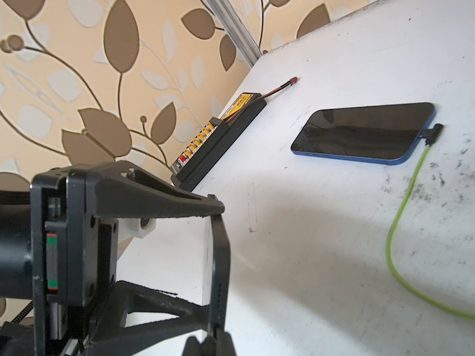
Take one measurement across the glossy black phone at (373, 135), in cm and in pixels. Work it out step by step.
Actual size ≈ 14.9 cm
Edge pixels: (293, 141), (423, 132)
Apparent size = √((423 - 293)² + (141 - 132)²) = 130 px
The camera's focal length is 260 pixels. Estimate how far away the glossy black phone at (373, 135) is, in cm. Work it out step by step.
Depth = focal length · actual size / apparent size = 260 · 14.9 / 130 = 29.8 cm
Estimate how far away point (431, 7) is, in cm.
34.6
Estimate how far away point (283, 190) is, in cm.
34.4
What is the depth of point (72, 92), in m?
0.574
